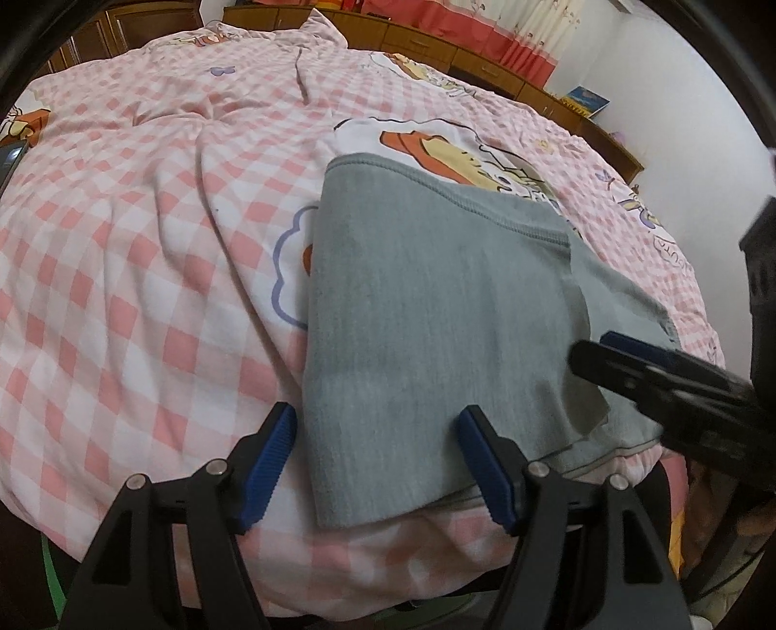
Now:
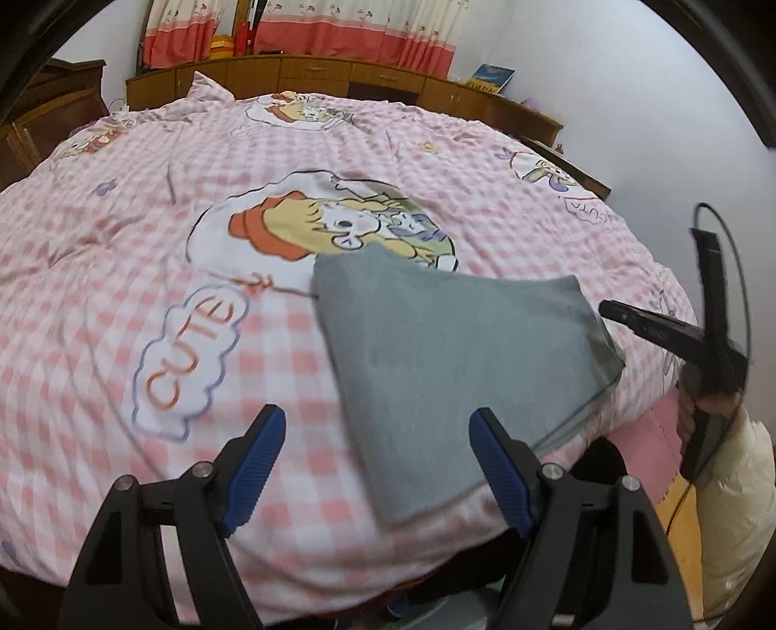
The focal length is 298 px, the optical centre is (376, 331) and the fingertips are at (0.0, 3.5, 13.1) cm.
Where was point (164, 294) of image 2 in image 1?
[315, 169]
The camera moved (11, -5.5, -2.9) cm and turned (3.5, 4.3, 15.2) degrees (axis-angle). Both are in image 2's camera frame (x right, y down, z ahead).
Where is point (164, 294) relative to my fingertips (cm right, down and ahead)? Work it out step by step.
Same point in image 1: (315, 169)
Lens distortion: too large to triangulate
Depth by eye ≈ 22.3 cm
Right of the camera ≈ -19.5 cm
Down from the camera ≈ -3.3 cm
From the fingertips = (right, down, depth) − fingertips = (-19.5, -3.3, 22.3) − (0.0, 3.5, 13.1) = (-19.5, -6.8, 9.2) cm
Is that point where the fingertips would close? no
